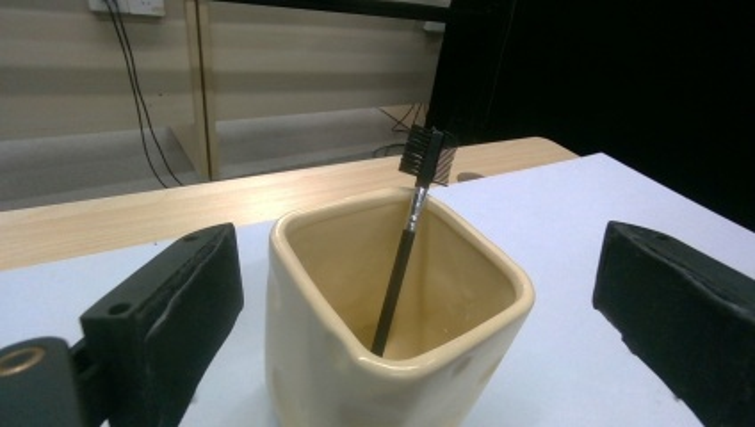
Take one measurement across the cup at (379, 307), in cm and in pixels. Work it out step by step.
Real size ~ 9.7 cm
Opposite edges: (267, 307), (531, 307)
Size in the image = 531 - 267 = 264 px
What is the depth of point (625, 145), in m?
1.029
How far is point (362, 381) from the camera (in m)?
0.107
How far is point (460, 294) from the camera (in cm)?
17.5
